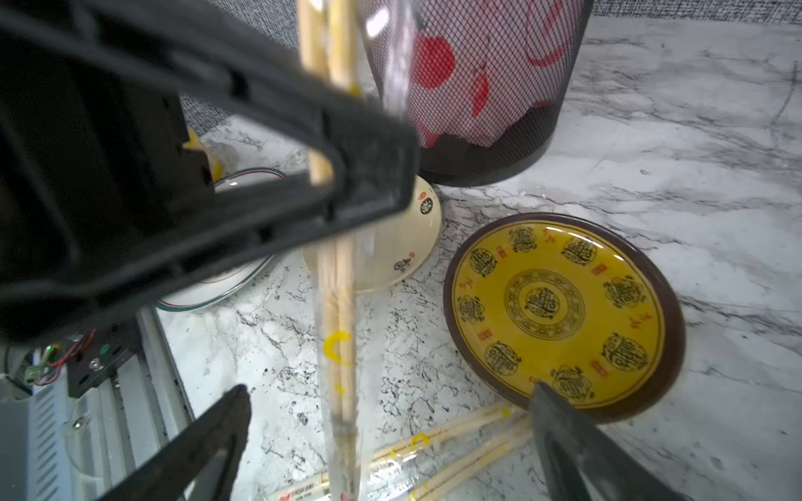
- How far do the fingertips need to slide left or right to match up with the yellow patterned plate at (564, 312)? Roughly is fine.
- My estimate is 5 inches right.
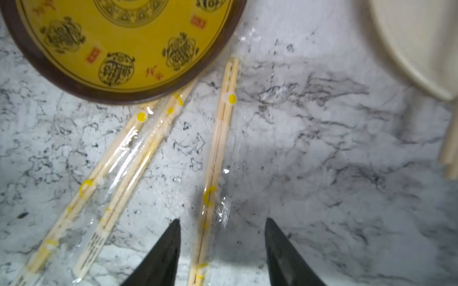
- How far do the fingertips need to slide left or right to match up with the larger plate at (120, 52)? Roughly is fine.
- My estimate is 3 inches left.
